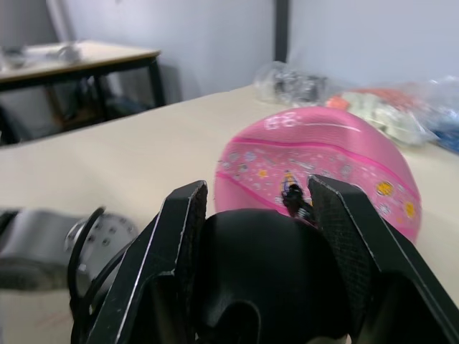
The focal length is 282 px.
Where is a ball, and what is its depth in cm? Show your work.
Position in the image: (323, 168)
Opposite edges: (223, 152), (415, 183)
Size in the image = sqrt((415 - 223)^2 + (183 - 152)^2) = 194 px
True size: about 15.5 cm
Depth = focal length * true size / size in the image = 282 * 15.5 / 194 = 22.5 cm
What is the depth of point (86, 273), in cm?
19.8
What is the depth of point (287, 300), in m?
0.062
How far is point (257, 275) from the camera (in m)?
0.065
